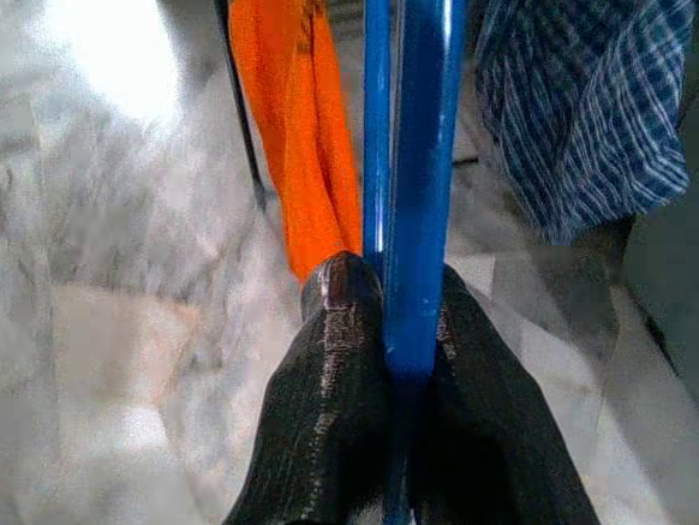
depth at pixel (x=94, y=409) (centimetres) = 81
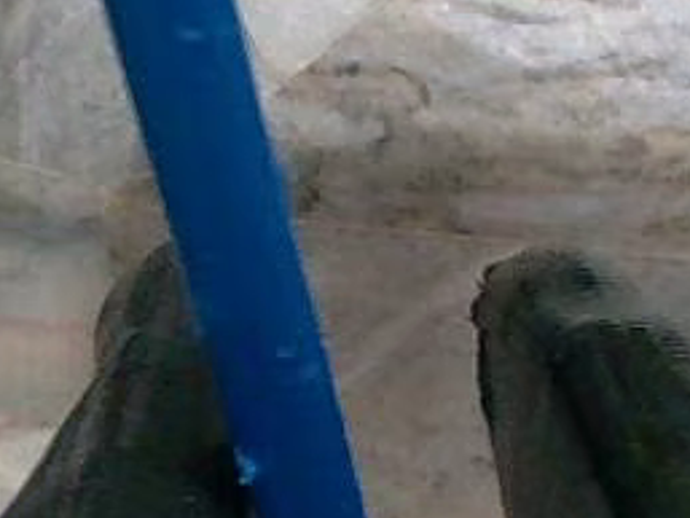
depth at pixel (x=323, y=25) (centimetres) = 80
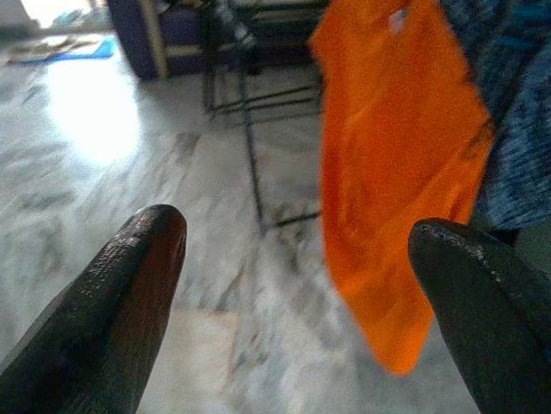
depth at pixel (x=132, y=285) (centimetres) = 7
